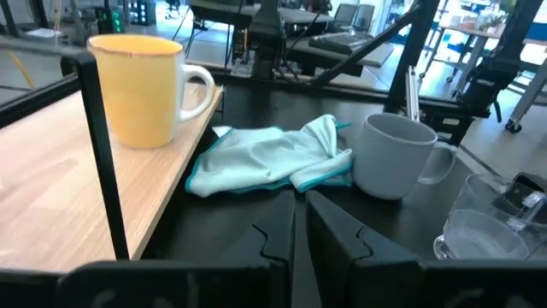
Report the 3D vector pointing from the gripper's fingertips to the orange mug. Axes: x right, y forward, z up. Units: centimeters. (-12.9, 14.4, 9.6)
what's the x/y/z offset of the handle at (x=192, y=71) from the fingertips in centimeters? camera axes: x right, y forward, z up (-10.3, 19.9, 11.5)
